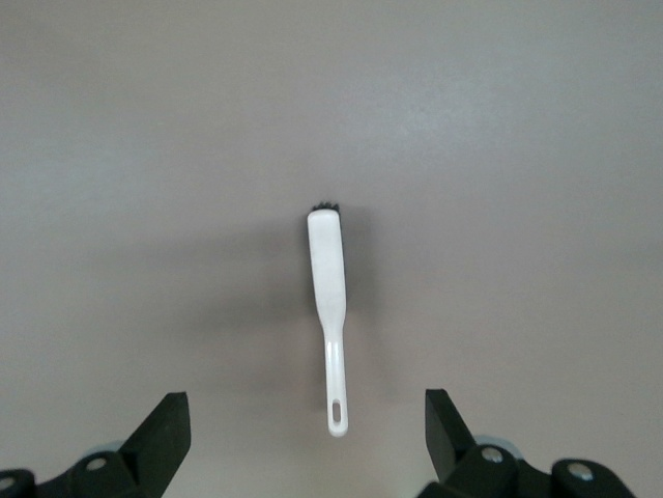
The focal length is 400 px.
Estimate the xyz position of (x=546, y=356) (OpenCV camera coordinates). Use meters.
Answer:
(0.290, 0.144, 0.544)

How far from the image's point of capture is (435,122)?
0.491 meters

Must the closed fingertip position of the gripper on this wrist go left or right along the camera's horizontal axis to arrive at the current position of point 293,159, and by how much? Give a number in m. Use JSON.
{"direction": "left", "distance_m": 0.041}

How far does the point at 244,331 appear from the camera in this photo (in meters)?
0.572

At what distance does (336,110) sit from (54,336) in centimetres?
52.8

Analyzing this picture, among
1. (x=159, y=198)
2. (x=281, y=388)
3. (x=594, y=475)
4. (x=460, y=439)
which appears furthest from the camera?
(x=281, y=388)

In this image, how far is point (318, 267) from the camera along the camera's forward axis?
19.08 inches

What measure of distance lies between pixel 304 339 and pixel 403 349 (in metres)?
0.140

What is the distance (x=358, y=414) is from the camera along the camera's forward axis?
585 mm

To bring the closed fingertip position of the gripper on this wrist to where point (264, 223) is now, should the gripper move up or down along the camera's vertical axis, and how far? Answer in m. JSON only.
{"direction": "up", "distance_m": 0.096}

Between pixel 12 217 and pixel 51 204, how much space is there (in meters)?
0.062

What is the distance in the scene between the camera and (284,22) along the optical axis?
0.480m

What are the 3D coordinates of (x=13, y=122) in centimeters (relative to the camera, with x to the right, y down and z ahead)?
(-42.8, -17.1, 53.2)

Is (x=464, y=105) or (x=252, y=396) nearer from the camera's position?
(x=464, y=105)

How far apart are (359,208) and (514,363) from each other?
0.302 meters

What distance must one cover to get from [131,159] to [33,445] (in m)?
0.488

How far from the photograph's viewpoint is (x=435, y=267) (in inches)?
20.90

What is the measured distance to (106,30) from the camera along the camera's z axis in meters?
0.497

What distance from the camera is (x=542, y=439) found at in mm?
570

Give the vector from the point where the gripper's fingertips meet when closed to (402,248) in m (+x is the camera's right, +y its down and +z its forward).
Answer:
(0.101, -0.063, 0.365)

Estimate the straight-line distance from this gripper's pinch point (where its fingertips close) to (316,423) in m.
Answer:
0.473

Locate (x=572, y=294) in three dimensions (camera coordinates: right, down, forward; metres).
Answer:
(0.314, 0.057, 0.524)

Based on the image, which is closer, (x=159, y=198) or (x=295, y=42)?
(x=295, y=42)

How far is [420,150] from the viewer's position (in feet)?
1.639

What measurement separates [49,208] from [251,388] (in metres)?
0.383

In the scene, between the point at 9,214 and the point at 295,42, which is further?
the point at 9,214

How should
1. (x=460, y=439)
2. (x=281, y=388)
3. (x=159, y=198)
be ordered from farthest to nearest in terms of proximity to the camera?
(x=281, y=388), (x=159, y=198), (x=460, y=439)
